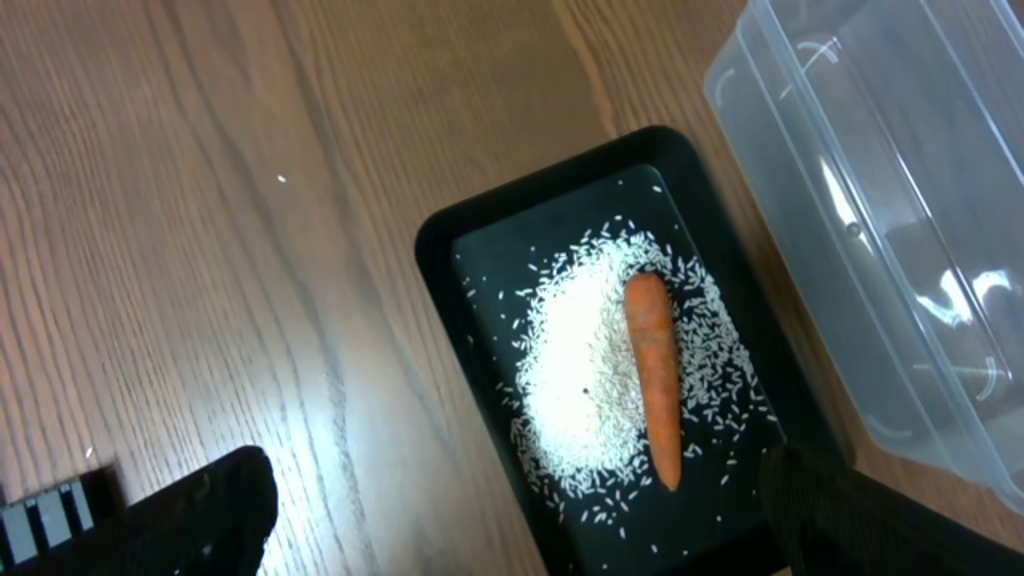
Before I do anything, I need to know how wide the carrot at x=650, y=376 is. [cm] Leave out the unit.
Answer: 2.5
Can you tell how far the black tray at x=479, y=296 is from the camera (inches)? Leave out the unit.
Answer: 13.6
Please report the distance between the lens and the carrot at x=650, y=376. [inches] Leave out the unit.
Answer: 12.8
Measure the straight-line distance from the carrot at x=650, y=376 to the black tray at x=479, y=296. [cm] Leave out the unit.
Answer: 12.1
